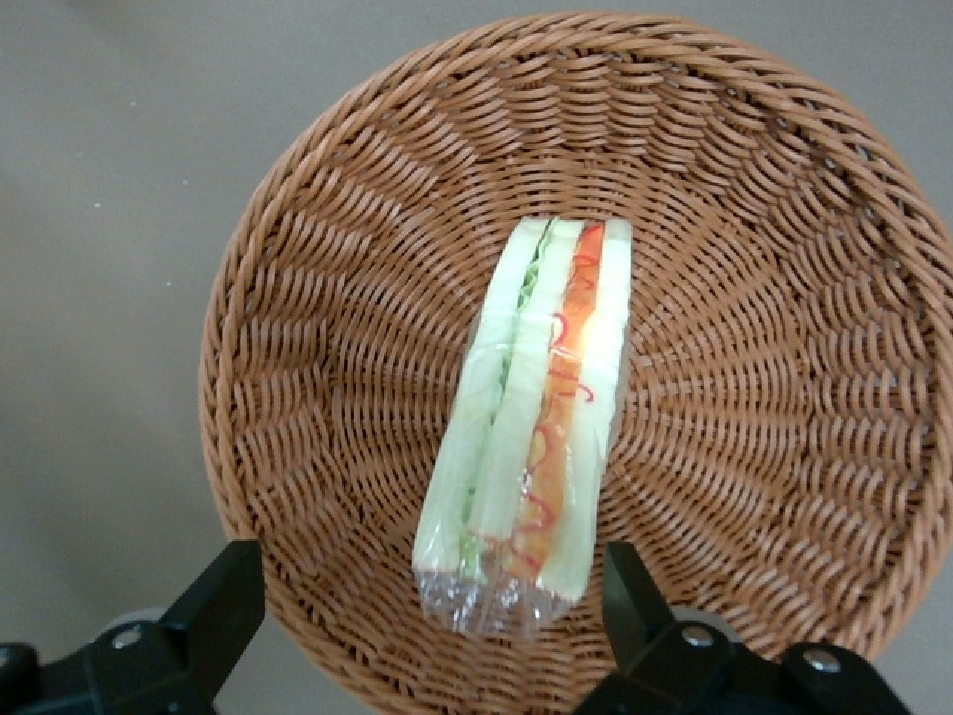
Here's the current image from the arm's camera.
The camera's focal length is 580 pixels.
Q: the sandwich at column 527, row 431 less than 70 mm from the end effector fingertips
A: Yes
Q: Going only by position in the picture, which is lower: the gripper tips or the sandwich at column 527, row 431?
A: The gripper tips
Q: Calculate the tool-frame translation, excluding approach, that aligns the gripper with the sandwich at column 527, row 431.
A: Right by 26 mm, up by 32 mm
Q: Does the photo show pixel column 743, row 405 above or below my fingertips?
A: Above
